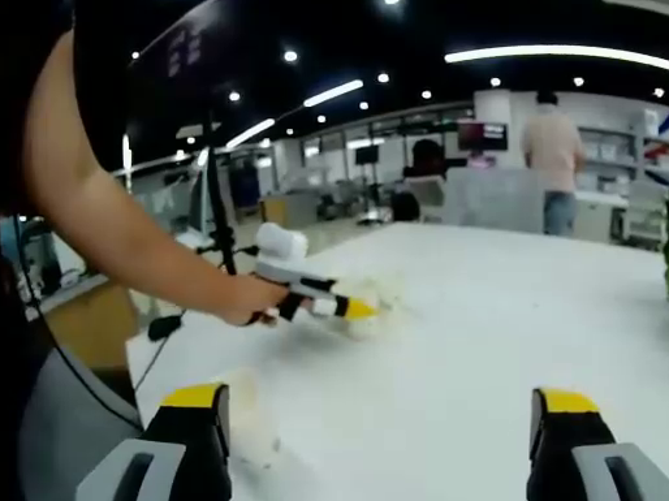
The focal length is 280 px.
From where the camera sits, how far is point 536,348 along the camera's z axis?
311 mm

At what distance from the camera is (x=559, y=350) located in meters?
0.289

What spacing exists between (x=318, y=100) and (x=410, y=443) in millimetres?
5250

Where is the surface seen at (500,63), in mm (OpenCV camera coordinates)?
(2502, -3141, 3098)

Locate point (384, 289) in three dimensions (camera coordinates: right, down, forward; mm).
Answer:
(82, 64, 445)

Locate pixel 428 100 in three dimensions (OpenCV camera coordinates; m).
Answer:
(1.887, -3.255, 5.042)

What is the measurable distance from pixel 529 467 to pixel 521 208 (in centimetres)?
99.4

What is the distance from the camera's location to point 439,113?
16.510ft

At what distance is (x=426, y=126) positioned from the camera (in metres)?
5.297

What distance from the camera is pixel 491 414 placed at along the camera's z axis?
23.3 centimetres

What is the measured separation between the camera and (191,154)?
567.6 centimetres

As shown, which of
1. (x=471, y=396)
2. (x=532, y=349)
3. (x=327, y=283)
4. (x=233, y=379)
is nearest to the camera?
(x=233, y=379)

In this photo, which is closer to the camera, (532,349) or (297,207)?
(532,349)

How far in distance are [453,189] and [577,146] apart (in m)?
1.482

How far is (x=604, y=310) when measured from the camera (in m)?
0.331

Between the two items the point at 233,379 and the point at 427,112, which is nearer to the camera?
the point at 233,379

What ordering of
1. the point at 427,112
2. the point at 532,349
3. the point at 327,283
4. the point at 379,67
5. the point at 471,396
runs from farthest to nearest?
the point at 427,112
the point at 379,67
the point at 327,283
the point at 532,349
the point at 471,396

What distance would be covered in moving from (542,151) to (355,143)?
480.3 centimetres

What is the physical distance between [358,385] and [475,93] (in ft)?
18.391

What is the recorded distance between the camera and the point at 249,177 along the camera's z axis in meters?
6.004

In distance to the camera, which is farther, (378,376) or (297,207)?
(297,207)

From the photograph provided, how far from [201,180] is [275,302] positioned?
19.42 inches

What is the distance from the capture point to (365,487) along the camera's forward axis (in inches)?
7.32
